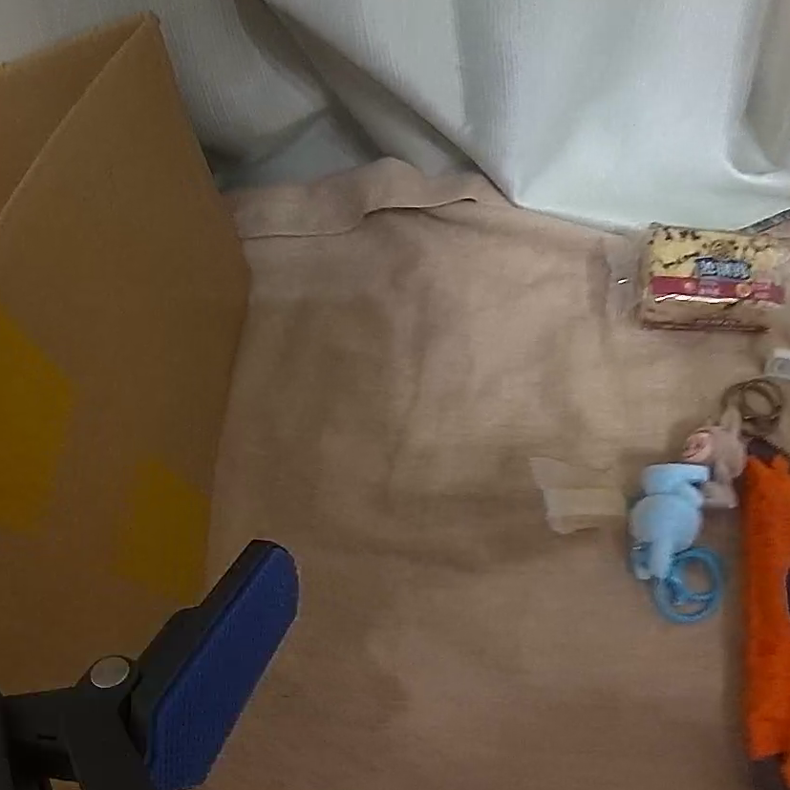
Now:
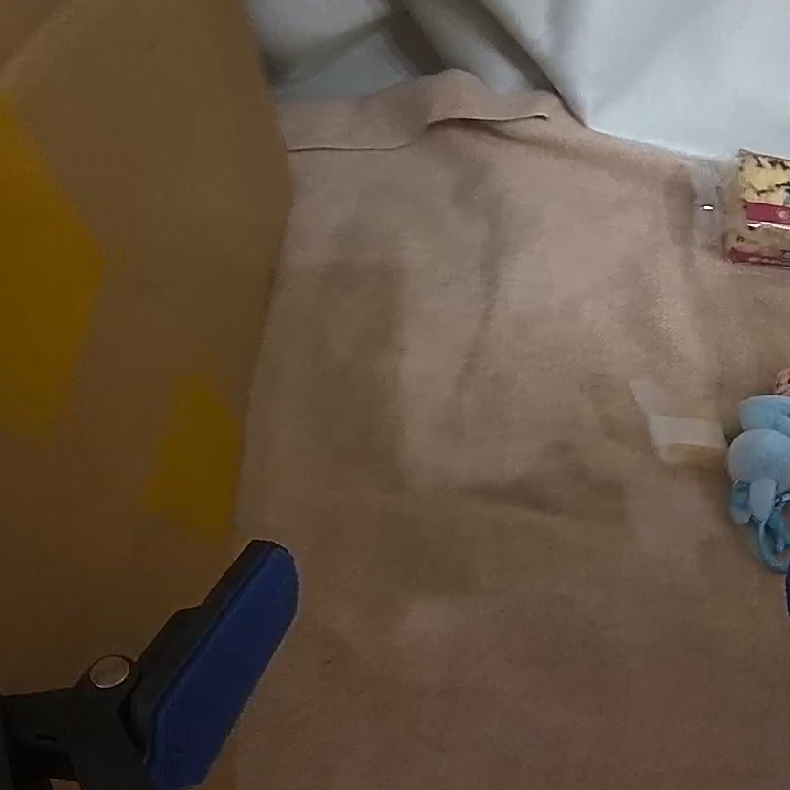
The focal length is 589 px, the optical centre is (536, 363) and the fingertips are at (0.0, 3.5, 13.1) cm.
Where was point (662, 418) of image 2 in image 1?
[558, 491]
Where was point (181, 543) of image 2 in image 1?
[155, 597]
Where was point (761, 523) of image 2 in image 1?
[660, 580]
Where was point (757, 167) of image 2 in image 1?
[666, 240]
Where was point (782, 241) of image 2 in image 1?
[692, 310]
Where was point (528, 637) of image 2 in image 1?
[447, 680]
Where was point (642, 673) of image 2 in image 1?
[549, 712]
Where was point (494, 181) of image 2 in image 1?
[424, 266]
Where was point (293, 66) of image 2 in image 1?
[248, 153]
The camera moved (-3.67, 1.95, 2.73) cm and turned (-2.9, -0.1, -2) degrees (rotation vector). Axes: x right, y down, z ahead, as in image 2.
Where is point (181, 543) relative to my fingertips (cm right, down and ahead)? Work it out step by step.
Match in image 1: (155, 597)
Lens distortion: too large to triangulate
Estimated depth ~ 15.6 cm
Right of the camera ~ -11.3 cm
Down from the camera ~ 5.7 cm
From the fingertips = (right, down, depth) - fingertips = (-11.3, 5.7, 15.6) - (0.0, 3.5, 13.1) = (-11.3, 2.2, 2.5) cm
Would closing now pinch that exact spot? no
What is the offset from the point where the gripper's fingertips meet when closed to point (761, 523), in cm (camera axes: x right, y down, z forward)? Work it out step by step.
Match in image 1: (660, 580)
Lens distortion: too large to triangulate
Estimated depth ~ 20.7 cm
Right of the camera ~ 8.6 cm
Down from the camera ~ 6.1 cm
From the fingertips = (right, down, depth) - fingertips = (8.6, 6.1, 20.7) - (0.0, 3.5, 13.1) = (8.6, 2.6, 7.6) cm
Would closing now pinch that exact spot? no
